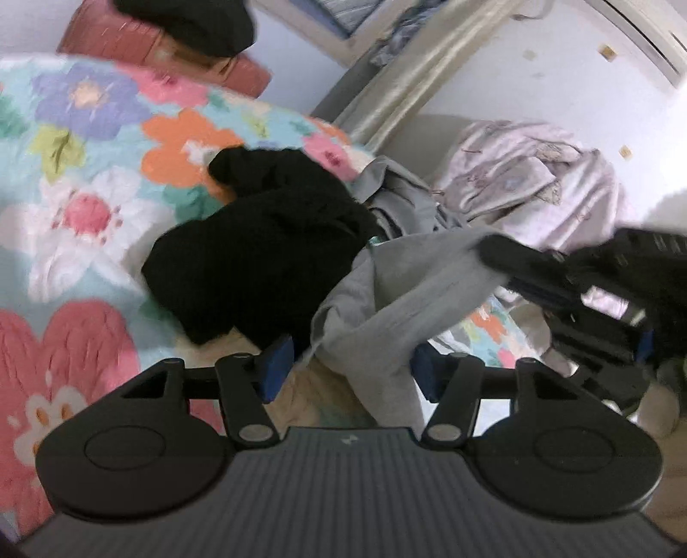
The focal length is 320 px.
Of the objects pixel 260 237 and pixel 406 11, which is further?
pixel 406 11

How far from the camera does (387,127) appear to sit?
119.6cm

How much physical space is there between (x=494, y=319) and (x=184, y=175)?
0.658m

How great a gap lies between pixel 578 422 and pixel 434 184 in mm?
1095

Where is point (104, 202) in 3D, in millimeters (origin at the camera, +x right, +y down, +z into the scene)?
(-183, -49, 188)

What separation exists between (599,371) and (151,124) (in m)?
0.445

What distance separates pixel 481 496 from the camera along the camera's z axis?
42mm

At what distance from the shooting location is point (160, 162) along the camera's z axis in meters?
0.260

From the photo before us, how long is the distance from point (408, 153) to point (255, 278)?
139.1cm

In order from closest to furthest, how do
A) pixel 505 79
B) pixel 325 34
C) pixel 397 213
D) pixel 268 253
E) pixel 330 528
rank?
pixel 330 528, pixel 268 253, pixel 397 213, pixel 325 34, pixel 505 79

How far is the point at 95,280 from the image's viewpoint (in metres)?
0.150

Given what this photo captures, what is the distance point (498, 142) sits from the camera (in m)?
0.946

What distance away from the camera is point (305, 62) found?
963 mm

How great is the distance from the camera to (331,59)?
1.024 meters

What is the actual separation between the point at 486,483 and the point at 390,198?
53.1 cm

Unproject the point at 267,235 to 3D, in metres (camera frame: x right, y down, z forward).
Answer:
(-0.055, -0.023, 0.217)

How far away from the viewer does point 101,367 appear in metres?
0.126

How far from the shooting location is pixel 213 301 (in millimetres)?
182

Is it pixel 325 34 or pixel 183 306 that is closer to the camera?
pixel 183 306

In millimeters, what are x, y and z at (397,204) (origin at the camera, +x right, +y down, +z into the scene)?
(86, -109, 536)

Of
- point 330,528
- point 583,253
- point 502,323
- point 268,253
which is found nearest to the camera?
point 330,528

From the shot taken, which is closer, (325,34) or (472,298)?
(472,298)

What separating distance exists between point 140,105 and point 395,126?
1.134 m
